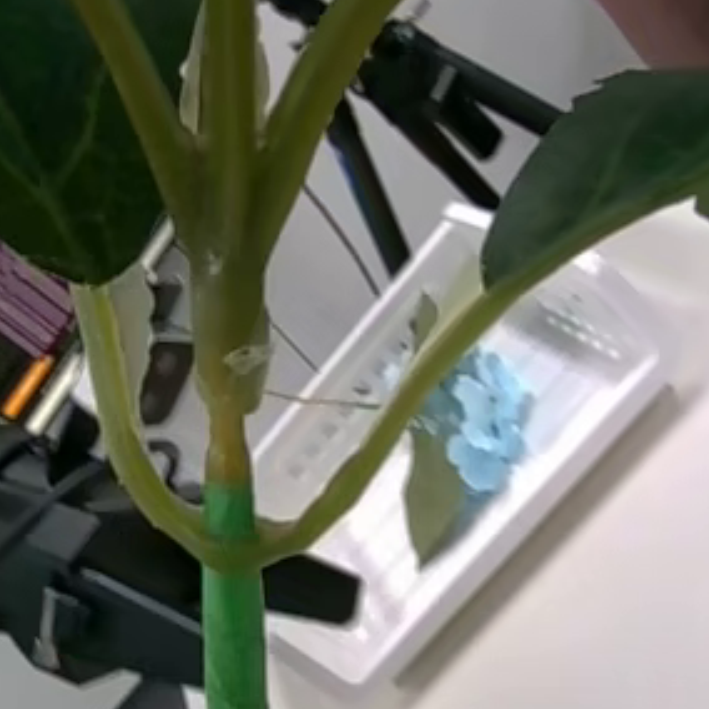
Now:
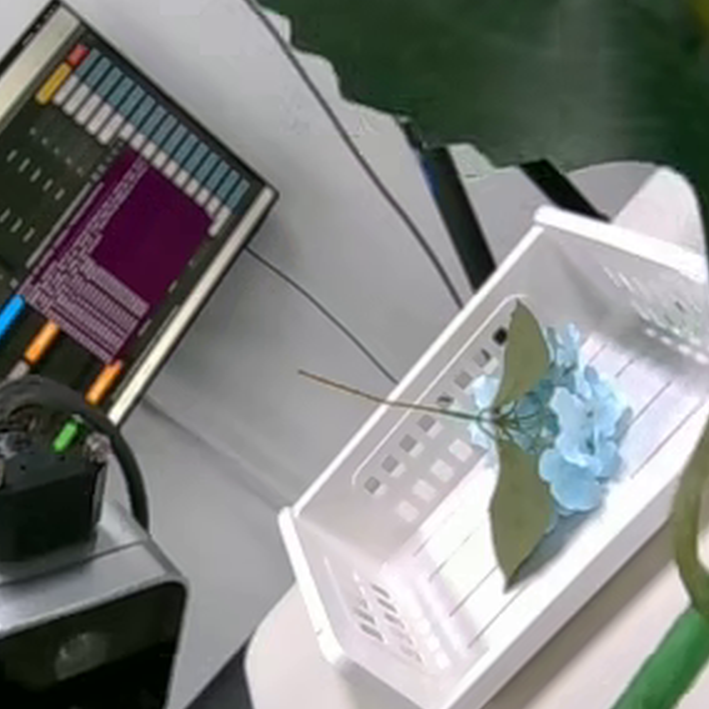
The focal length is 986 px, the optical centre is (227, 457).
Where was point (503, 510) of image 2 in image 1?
[416, 493]
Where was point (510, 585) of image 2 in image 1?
[424, 563]
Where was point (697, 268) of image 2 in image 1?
[588, 262]
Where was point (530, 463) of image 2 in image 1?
[439, 448]
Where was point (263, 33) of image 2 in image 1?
hidden
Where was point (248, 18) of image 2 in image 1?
hidden
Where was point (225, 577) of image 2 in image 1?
hidden
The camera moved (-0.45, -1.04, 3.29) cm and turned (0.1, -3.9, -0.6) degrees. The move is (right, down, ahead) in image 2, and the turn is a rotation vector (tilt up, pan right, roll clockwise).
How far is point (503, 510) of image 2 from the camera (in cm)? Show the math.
Match in image 1: (416, 493)
Lens distortion: small
Without the rotation = (416, 493) rotated by (-0.1, 3.9, 0.6) degrees = (486, 498)
Parallax in x = 486 - 503 = -17 px
Pixels from centre = 486 - 227 = 259 px
Depth = (focal length * move right - pixels from centre * move ahead) / parallax = (986 * (-0.45) - 259 * 3.29) / (-17) = (-443.7 - 852.11) / (-17) = -1295.81 / (-17) = 76.2 cm
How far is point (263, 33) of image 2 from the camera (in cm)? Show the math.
Match in image 1: hidden, so can't triangulate
Depth ~ 222.8 cm
